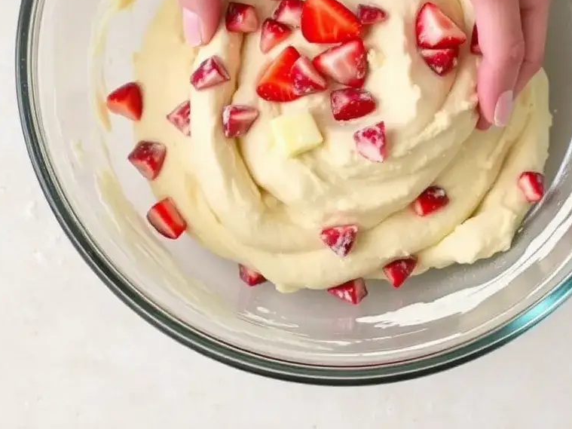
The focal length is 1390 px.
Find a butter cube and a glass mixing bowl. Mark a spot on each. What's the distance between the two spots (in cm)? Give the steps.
Butter cube: at (295, 133), depth ≈ 58.5 cm
Glass mixing bowl: at (316, 321), depth ≈ 63.4 cm
Offset in the image plane ≈ 8.9 cm
Depth offset = 63.4 − 58.5 = 4.9 cm
Total distance = √(offset in the image plane² + depth offset²) = √(8.9² + 4.9²) = 10.2 cm
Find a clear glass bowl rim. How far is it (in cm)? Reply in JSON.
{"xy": [246, 356], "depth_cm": 59.9}
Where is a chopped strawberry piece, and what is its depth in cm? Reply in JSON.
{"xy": [327, 21], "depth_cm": 58.9}
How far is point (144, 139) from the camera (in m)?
0.638
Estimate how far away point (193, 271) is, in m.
0.641
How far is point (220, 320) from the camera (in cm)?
62.7
